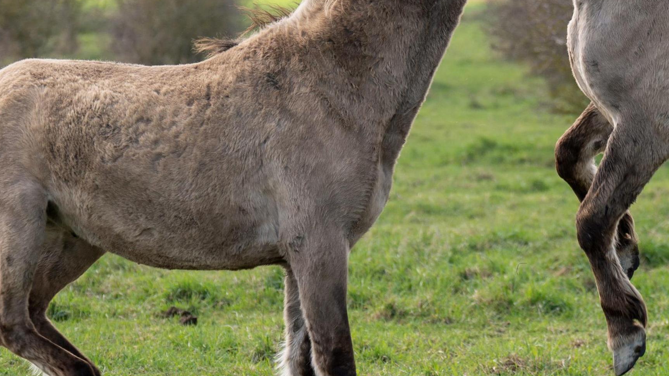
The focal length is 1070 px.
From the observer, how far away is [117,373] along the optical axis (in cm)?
629

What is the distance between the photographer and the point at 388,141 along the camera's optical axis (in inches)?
187

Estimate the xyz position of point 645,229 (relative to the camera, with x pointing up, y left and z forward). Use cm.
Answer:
(-42, -307, 1036)

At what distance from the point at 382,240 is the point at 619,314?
555 cm

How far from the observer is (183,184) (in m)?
4.66

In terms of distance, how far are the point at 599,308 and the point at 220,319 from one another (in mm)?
2769

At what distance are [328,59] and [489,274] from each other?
436 cm

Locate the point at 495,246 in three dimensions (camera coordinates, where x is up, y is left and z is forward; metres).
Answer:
(-0.53, -1.47, 9.69)

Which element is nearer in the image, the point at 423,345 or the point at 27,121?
the point at 27,121

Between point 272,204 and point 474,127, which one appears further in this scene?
point 474,127

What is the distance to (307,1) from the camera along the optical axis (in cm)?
489

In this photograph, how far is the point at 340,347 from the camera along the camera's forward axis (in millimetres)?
4556

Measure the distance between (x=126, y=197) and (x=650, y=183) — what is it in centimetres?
1085

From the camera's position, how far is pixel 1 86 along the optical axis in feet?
16.4

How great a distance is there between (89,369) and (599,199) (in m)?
2.40

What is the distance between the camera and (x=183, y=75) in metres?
4.94

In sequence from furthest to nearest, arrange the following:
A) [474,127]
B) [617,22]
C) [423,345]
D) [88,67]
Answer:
[474,127], [423,345], [88,67], [617,22]

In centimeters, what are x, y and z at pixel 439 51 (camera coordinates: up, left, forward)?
(62, -48, 482)

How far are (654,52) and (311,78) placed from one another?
1472 millimetres

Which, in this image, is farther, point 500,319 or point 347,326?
point 500,319

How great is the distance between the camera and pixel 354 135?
461 centimetres

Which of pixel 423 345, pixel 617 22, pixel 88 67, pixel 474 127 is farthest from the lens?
pixel 474 127

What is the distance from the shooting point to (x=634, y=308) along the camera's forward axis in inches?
176
